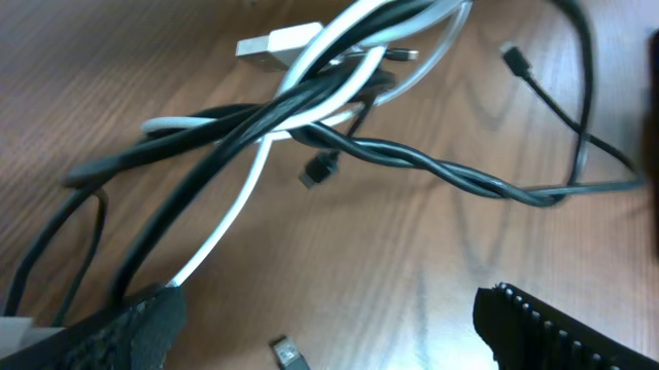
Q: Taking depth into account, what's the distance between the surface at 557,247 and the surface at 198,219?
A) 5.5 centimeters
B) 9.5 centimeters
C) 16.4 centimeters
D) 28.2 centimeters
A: D
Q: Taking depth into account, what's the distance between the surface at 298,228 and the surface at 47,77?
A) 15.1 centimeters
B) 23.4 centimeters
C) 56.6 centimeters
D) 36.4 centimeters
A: B
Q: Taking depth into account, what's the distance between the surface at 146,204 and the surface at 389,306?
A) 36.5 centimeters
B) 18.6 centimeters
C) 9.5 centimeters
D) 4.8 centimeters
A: B
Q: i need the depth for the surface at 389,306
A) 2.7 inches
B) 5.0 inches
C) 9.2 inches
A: C
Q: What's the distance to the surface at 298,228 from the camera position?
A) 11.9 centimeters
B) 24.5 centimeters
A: B
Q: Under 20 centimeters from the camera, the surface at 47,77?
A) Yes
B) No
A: B
